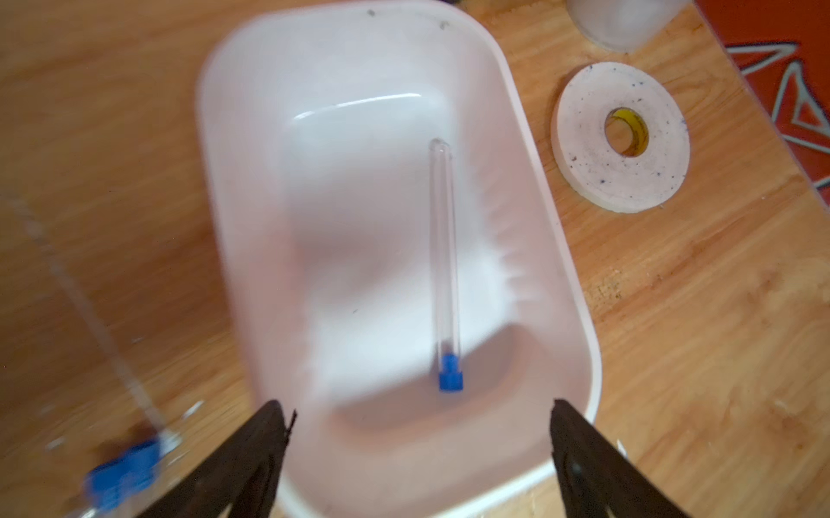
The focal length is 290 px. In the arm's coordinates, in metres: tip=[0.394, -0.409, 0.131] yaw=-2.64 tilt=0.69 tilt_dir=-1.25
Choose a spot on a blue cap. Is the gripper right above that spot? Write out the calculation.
Blue cap: at (451, 378)
Going straight down, the gripper lands at: (397, 365)
Error right in the image: about 0.035 m
Error up in the image: about -0.008 m
Image right, in the arm's axes = (cos(yaw), sin(yaw)) = (cos(-2.64), sin(-2.64)) = (-0.877, -0.481)
Image up, in the arm's axes = (-sin(yaw), cos(yaw)) = (0.481, -0.877)
Move = error right * image right + error up * image up = 0.035 * (-0.877, -0.481) + (-0.008) * (0.481, -0.877) = (-0.035, -0.010) m
Goal = tip + move = (0.394, -0.409) + (-0.035, -0.010) = (0.359, -0.419) m
Distance to move = sqrt((-0.035)^2 + (-0.010)^2) = 0.036 m
Lined up (within 0.02 m)? 0.036 >= 0.02, so no
